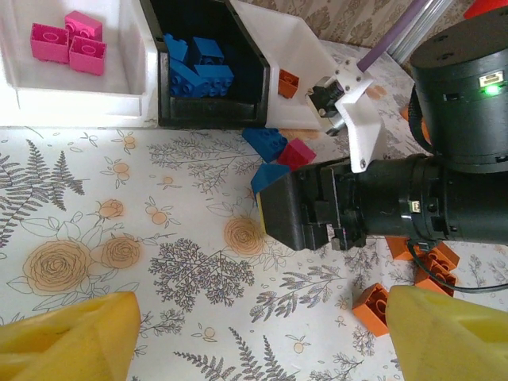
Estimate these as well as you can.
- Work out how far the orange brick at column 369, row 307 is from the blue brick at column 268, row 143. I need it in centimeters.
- 19.6 centimeters
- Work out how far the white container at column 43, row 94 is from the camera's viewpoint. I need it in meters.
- 0.241 meters
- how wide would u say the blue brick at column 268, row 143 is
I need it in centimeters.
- 4.1 centimeters
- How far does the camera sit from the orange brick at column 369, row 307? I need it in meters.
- 0.275 meters
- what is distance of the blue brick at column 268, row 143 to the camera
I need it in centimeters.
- 35.1 centimeters
